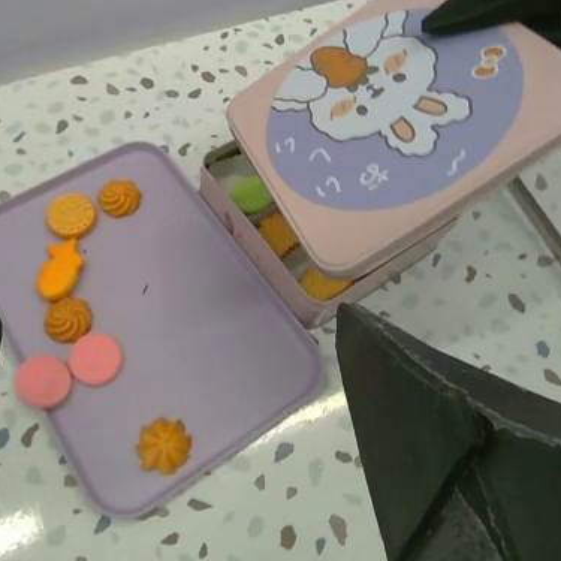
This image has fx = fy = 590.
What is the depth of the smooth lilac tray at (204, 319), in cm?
55.4
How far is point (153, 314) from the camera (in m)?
0.516
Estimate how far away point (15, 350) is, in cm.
49.1
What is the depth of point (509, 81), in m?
0.333
